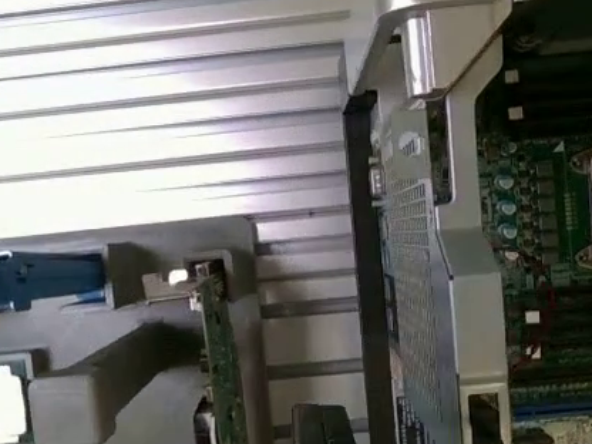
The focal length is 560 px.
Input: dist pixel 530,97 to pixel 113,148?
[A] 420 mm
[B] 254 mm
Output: B
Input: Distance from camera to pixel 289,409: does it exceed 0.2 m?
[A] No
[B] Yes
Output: B
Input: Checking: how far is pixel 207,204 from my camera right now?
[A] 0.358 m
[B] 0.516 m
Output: A
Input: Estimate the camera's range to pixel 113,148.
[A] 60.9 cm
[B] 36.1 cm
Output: B
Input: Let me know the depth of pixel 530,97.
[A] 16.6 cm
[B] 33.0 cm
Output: B
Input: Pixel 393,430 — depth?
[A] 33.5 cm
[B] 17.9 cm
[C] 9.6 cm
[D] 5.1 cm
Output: A
